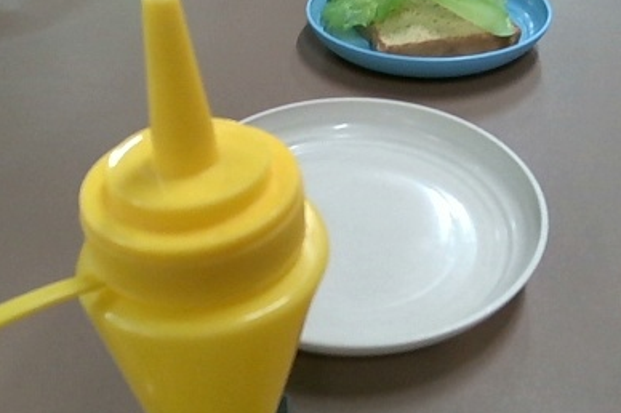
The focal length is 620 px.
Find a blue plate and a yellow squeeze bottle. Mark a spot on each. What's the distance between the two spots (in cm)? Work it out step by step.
Blue plate: pixel (528, 8), depth: about 51.0 cm
Yellow squeeze bottle: pixel (205, 248), depth: about 8.9 cm
Difference in the image plane: about 27.4 cm
Depth difference = 51.0 - 8.9 = 42.1 cm
Straight-line distance = sqrt(difference in the image plane^2 + depth difference^2) = sqrt(27.4^2 + 42.1^2) = 50.2 cm
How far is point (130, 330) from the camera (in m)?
0.095
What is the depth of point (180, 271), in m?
0.090
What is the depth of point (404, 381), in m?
0.274
